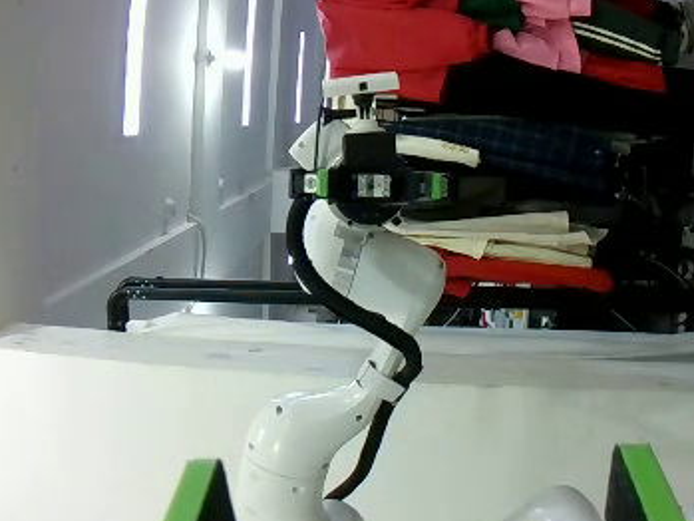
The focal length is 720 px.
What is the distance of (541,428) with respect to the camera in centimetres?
187.3

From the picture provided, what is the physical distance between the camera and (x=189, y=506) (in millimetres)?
137

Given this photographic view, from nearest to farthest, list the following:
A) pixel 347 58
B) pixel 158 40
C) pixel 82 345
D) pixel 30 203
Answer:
pixel 347 58 → pixel 82 345 → pixel 30 203 → pixel 158 40

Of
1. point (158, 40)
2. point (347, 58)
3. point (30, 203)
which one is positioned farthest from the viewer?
point (158, 40)

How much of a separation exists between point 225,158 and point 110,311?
2.50 metres

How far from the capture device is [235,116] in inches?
184.26

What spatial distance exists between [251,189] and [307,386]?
11.543 ft

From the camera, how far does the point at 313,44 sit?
6235mm

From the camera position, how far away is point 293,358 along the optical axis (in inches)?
78.20

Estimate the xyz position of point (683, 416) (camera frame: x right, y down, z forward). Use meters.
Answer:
(0.944, 0.445, 1.851)

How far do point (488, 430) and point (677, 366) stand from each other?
0.63m

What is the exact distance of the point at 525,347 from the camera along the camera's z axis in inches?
83.75

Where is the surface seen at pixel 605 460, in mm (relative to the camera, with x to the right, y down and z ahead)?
(721, 566, 1884)

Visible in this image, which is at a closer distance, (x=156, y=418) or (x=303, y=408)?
(x=303, y=408)

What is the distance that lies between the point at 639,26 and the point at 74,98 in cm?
197.7

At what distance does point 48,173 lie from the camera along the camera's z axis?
7.918 feet

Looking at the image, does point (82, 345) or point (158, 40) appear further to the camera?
point (158, 40)

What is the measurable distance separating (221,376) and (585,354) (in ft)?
3.50

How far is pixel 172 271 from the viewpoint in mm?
3796

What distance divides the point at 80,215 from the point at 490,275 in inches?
64.06

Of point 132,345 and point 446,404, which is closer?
point 446,404

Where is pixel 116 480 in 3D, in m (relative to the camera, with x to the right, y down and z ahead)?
(-0.679, 0.634, 1.963)

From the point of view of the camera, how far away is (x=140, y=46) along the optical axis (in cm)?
310.0
